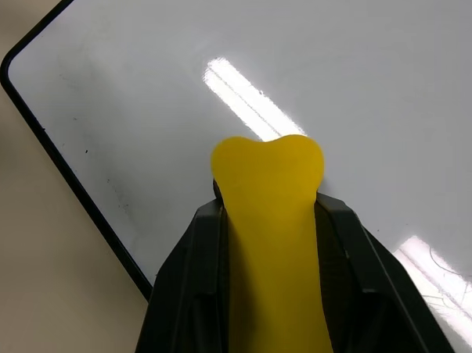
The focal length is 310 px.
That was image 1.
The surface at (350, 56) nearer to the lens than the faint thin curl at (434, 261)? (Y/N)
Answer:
N
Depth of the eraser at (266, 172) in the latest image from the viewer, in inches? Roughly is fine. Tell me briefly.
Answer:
Maybe 4 inches.
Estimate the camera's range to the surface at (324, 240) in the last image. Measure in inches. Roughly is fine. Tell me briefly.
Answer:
Looks like 3 inches.
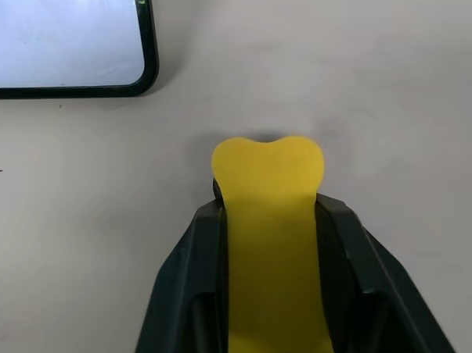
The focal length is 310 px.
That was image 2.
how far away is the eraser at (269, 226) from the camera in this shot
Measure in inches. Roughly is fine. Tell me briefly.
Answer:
Its depth is about 3 inches.
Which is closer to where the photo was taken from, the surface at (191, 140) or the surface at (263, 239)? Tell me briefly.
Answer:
That's the surface at (263, 239).
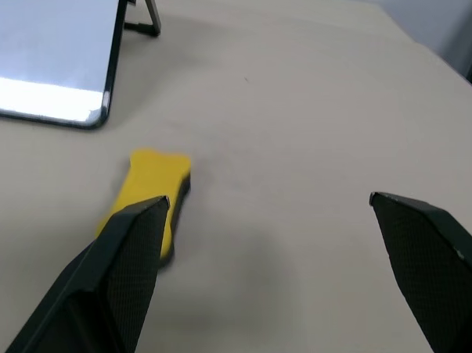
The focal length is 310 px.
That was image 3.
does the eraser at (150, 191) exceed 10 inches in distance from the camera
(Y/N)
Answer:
N
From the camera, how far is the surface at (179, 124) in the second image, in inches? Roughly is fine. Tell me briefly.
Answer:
Around 4 inches.
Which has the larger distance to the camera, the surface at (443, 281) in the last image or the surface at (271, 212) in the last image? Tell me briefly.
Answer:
Probably the surface at (271, 212) in the last image.
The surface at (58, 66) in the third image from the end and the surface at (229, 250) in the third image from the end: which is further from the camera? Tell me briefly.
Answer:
The surface at (58, 66) in the third image from the end is deeper.
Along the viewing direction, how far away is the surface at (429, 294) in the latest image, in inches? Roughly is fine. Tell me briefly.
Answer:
I'd say 3 inches.
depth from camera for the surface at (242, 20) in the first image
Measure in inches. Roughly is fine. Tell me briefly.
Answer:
About 5 inches.
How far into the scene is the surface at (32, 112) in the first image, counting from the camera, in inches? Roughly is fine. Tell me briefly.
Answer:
5 inches, roughly.
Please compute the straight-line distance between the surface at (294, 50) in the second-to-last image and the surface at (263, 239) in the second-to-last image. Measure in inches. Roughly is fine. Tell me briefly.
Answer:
About 3 inches, straight-line.
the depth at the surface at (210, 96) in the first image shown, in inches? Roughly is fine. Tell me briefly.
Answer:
The camera is 5 inches from the surface at (210, 96) in the first image shown.
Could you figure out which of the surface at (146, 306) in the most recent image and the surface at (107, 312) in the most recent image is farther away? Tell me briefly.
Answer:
The surface at (146, 306) in the most recent image is more distant.
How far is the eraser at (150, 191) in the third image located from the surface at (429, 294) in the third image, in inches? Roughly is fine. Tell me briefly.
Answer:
Roughly 5 inches.
